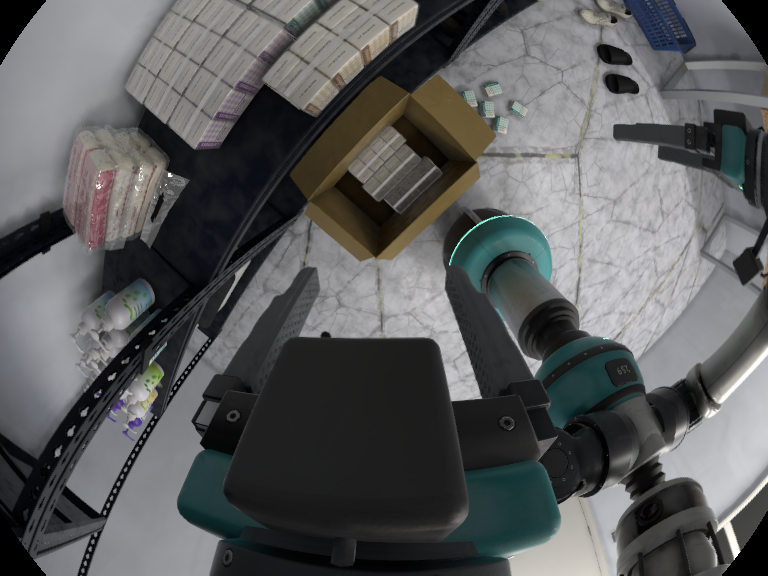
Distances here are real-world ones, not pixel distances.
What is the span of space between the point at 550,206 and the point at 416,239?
2.099 feet

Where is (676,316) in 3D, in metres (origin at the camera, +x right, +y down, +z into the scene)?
(2.498, 0.243, 1.281)

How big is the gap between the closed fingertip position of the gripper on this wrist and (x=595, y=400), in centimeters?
36.4

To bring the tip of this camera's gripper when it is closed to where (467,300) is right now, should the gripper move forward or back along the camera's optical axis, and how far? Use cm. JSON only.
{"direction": "back", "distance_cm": 4.4}

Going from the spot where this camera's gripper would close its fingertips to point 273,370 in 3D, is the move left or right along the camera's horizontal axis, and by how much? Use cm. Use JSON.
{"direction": "left", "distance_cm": 1.8}

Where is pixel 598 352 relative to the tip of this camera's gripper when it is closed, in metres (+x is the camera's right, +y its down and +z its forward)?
(0.338, 0.108, 0.148)

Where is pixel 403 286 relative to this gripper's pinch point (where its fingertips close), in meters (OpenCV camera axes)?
(0.090, 0.000, 1.037)

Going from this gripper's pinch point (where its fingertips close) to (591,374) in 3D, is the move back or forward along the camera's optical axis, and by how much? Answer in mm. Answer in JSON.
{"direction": "forward", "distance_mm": 131}

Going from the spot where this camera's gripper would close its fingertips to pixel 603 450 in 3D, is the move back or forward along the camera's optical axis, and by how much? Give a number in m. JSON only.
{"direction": "forward", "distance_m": 0.030}

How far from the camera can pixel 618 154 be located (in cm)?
83.6

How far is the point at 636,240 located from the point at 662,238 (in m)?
0.31

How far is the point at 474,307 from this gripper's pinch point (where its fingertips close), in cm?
6.9

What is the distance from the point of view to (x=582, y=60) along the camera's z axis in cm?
64.6

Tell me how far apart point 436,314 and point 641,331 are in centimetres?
171.4

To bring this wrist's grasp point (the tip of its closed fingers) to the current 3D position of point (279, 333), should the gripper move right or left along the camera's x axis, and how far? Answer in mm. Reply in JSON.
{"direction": "left", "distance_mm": 42}

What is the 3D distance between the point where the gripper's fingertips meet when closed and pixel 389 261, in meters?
0.99

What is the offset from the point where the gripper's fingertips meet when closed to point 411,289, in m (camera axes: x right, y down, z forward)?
(0.127, 0.013, 1.044)

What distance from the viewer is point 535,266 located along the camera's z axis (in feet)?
2.32

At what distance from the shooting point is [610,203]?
959 mm

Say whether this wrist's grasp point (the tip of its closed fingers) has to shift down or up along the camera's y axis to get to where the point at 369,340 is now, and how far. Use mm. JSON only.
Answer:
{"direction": "down", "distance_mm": 17}
